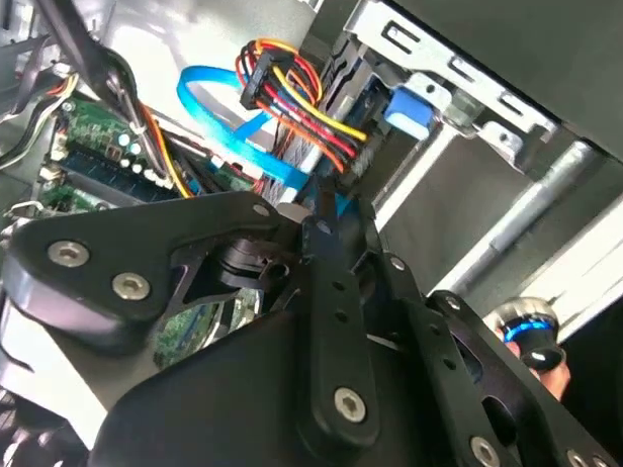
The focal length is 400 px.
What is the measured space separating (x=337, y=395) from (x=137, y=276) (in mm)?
40

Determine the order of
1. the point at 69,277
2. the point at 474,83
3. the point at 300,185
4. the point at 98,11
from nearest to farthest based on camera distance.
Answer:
the point at 69,277 < the point at 474,83 < the point at 300,185 < the point at 98,11

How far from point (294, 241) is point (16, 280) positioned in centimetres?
6.7

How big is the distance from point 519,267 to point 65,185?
0.322 meters

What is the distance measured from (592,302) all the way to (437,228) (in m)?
0.292

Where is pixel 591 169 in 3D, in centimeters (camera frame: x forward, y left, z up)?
(14.4, -10.1, 2.3)

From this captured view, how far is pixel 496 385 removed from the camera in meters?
0.100

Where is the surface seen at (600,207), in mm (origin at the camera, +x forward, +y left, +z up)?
(151, -109, 10)

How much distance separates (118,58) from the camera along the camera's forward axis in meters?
0.221

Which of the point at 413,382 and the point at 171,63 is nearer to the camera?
the point at 413,382

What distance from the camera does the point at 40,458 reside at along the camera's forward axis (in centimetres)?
30.4

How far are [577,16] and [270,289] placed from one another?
11.9cm

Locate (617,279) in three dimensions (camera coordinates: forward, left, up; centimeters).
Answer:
(40.2, -30.8, -4.6)

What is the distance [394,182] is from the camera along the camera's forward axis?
0.167 m

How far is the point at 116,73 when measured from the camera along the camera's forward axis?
21.2 centimetres

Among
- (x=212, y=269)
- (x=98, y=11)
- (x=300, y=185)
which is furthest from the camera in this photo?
(x=98, y=11)

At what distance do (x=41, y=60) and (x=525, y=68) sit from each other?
22.5 cm

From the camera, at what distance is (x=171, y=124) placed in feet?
1.000

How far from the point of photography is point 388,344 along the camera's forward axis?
0.308 ft

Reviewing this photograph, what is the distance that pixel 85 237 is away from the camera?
0.236 ft

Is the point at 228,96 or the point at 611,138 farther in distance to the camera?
the point at 228,96

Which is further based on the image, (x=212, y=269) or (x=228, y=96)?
(x=228, y=96)

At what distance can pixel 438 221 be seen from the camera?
24.3 centimetres
